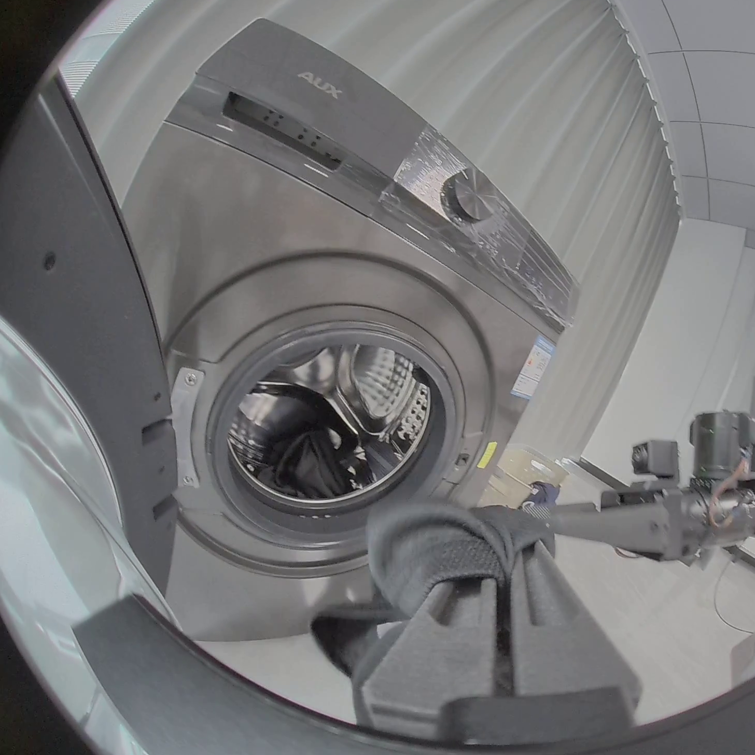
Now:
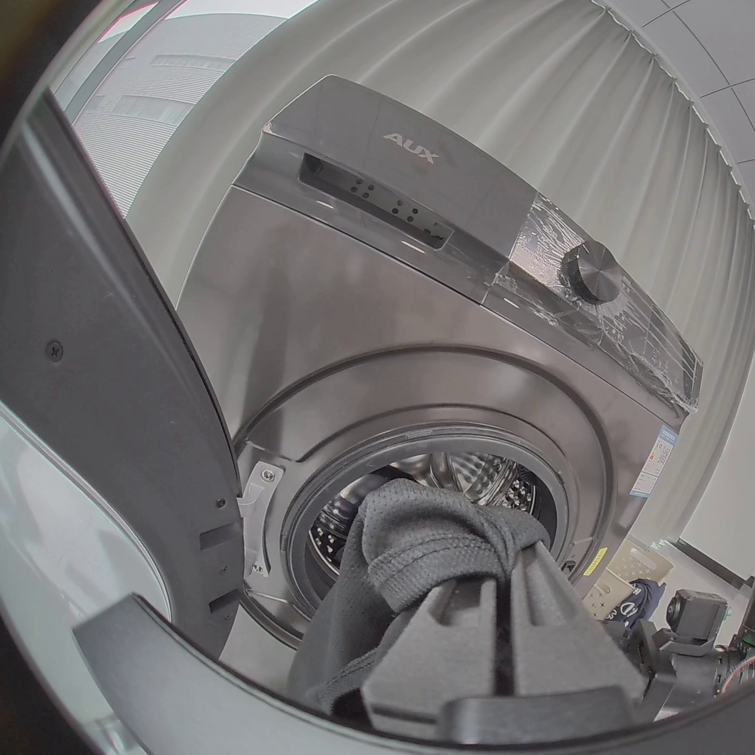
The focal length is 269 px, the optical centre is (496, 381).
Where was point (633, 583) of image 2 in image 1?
[531, 485]
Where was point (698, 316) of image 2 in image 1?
[602, 255]
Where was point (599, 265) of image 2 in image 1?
[476, 189]
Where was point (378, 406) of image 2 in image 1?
[283, 306]
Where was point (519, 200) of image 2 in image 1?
[410, 131]
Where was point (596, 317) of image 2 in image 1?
[471, 233]
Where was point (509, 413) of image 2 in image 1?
[397, 312]
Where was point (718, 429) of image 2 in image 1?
[615, 360]
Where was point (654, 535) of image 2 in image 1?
[557, 452]
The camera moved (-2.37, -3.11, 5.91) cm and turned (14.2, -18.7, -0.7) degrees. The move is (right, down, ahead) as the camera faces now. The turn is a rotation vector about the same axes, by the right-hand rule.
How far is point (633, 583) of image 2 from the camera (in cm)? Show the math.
In image 1: (531, 485)
Lens distortion: too large to triangulate
Depth ≈ 52.2 cm
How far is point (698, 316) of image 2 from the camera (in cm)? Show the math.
In image 1: (602, 255)
Lens distortion: too large to triangulate
Depth ≈ 123.4 cm
